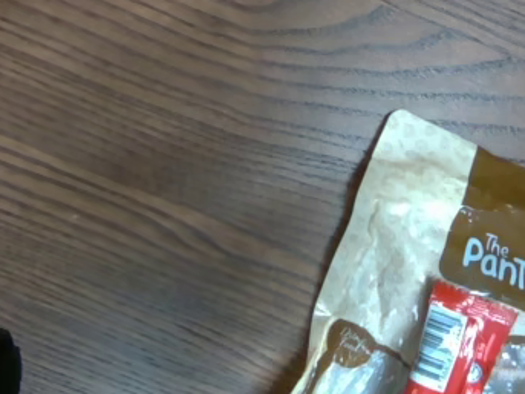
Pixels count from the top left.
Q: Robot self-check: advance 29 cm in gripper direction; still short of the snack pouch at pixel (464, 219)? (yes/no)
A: no
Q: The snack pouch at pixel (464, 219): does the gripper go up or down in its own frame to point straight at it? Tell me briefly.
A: It's down in the gripper's frame.
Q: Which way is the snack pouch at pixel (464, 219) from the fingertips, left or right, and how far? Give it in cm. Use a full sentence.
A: To be in line with the snack pouch at pixel (464, 219), the fingertips should slide 8.5 cm right.
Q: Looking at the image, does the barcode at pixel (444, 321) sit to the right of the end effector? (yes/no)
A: yes
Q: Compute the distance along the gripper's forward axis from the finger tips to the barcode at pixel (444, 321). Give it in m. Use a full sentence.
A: Moving straight along its axis, the tool tip reaches the level of the barcode at pixel (444, 321) after 0.092 m.
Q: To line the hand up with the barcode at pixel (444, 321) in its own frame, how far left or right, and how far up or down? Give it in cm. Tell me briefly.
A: The gripper should go 7.3 cm right and 7.3 cm down.
